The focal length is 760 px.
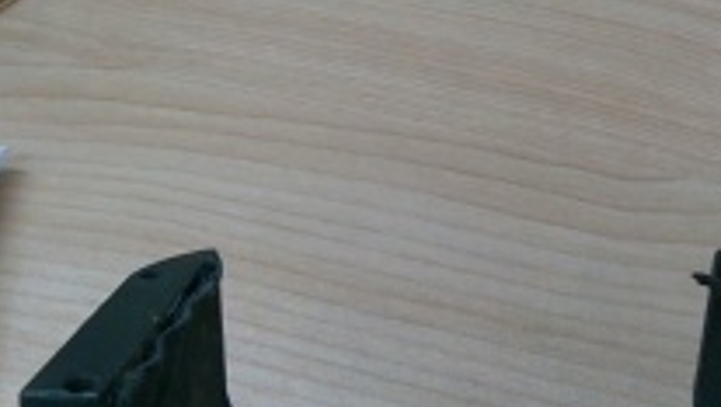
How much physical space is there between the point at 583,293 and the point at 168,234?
10.2 cm

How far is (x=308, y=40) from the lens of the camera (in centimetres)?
23.5

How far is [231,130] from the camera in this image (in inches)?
8.43

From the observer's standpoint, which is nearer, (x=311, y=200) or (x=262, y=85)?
(x=311, y=200)

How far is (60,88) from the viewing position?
234mm

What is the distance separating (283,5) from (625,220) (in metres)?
0.130

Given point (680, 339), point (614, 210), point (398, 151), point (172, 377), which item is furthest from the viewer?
point (398, 151)

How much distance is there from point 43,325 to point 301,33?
114mm

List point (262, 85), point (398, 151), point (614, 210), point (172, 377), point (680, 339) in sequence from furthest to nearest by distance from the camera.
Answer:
point (262, 85) > point (398, 151) > point (614, 210) > point (680, 339) > point (172, 377)

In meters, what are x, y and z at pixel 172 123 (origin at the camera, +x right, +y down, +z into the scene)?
(-0.053, -0.022, 0.218)

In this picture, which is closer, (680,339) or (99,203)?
(680,339)

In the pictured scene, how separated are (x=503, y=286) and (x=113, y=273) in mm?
94

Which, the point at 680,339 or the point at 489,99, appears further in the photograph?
the point at 489,99

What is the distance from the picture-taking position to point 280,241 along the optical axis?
187 millimetres

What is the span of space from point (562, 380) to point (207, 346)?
0.295ft

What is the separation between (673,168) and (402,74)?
0.080 meters

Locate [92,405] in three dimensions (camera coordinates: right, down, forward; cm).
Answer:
(-2.3, 1.8, 6.6)

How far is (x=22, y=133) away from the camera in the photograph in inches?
8.76

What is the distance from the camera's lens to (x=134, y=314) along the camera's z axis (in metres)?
0.083

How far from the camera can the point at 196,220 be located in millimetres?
194

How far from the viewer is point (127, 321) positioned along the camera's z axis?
8.1 cm

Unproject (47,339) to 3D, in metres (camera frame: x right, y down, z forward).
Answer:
(-0.073, 0.032, 0.177)

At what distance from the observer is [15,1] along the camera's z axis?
10.41 inches
